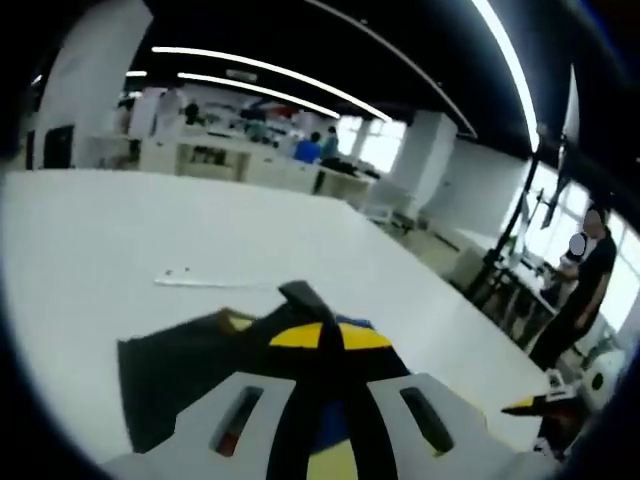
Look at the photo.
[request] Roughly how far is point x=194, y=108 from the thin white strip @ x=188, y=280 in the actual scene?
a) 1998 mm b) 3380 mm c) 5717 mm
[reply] c
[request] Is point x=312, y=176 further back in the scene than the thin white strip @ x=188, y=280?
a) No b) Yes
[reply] b
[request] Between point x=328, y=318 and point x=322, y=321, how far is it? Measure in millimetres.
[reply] 4 mm
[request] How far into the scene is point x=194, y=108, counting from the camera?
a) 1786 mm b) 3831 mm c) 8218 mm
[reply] b
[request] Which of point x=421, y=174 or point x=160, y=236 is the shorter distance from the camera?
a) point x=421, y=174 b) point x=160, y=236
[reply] b
